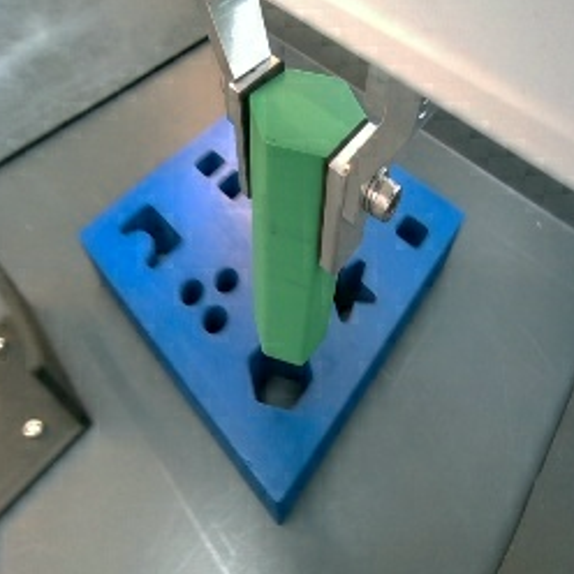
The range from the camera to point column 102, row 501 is 25.1cm.
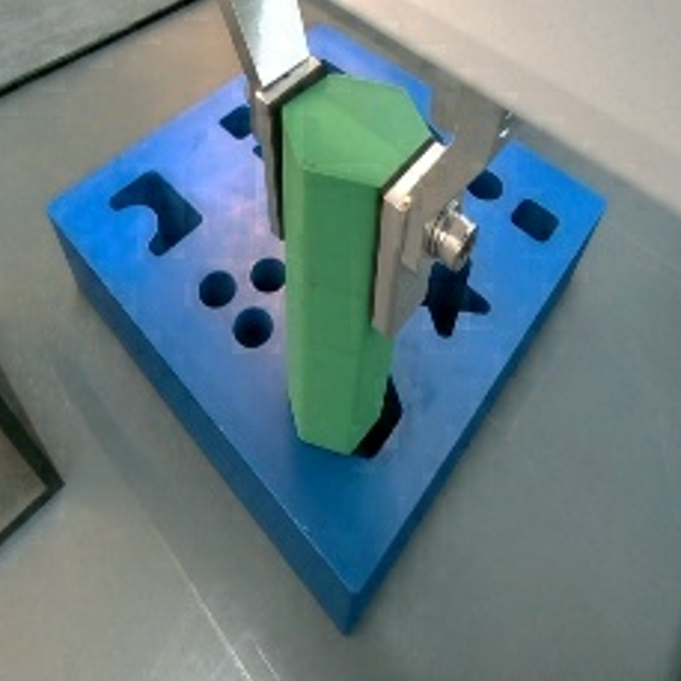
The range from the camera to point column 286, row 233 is 14.5cm.
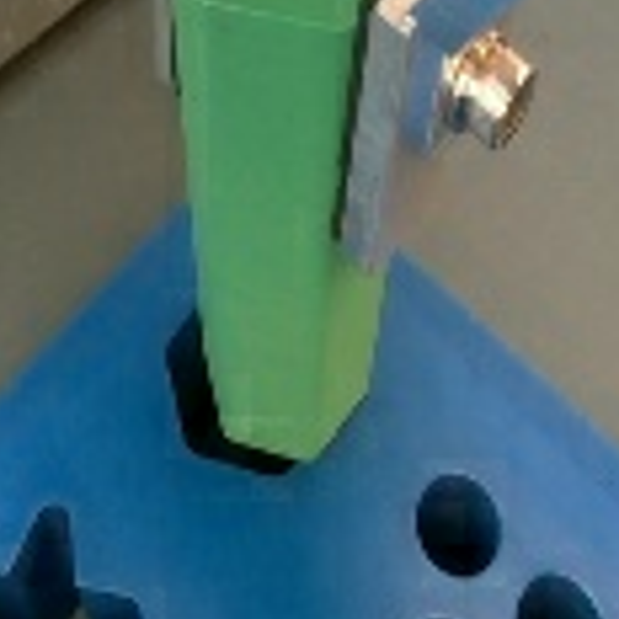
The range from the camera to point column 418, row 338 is 21.6cm.
